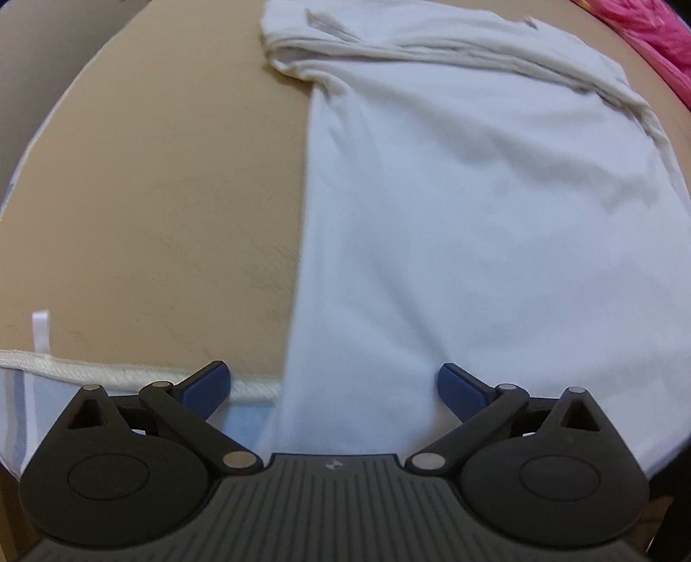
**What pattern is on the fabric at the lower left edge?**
blue and white stripes

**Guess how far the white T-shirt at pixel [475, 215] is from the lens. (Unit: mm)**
Roughly 208 mm.

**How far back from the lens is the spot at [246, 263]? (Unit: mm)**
Looks like 204 mm.

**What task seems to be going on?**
handling or folding a garment

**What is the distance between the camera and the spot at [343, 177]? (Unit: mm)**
It's roughly 221 mm from the lens.

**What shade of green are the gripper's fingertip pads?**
Blue

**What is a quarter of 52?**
it is 13

